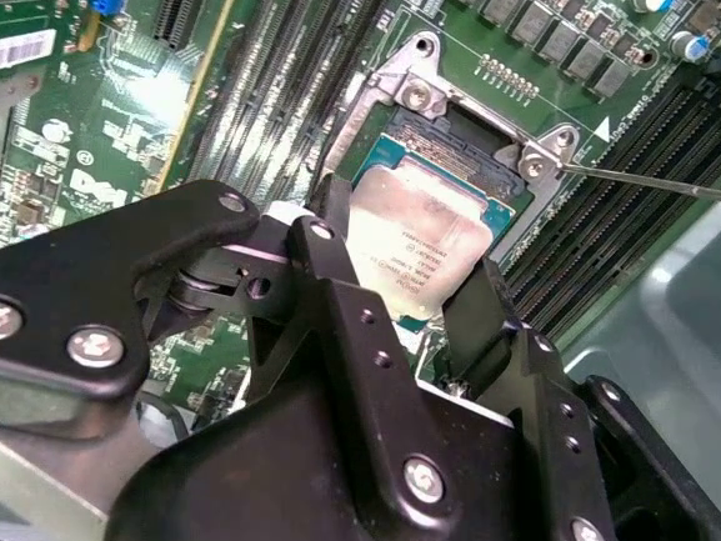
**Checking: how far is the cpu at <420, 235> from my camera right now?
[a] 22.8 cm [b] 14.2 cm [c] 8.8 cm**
b

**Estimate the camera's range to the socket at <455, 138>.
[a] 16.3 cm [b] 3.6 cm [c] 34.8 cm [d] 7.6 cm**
a

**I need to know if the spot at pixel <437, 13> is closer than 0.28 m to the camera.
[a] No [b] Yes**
b

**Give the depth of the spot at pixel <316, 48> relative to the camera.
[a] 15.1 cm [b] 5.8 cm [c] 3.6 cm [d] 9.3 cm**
a

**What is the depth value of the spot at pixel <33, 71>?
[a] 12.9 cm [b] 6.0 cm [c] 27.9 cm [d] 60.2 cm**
a

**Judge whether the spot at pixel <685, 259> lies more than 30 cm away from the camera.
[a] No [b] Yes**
a

